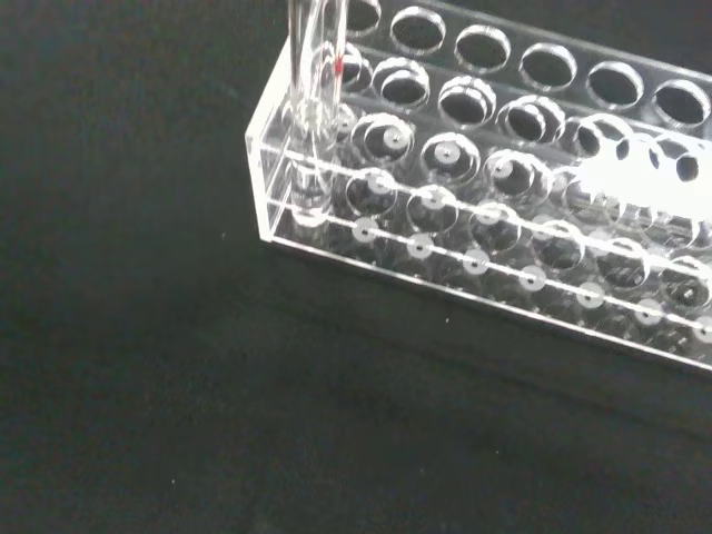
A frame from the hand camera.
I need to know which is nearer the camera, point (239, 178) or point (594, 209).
point (594, 209)

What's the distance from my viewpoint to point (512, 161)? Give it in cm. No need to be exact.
about 24cm

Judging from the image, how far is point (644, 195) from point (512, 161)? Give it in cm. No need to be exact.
about 5cm

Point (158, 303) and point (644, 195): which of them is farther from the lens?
point (158, 303)

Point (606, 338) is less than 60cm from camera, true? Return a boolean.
true

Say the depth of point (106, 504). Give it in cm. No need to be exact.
about 24cm

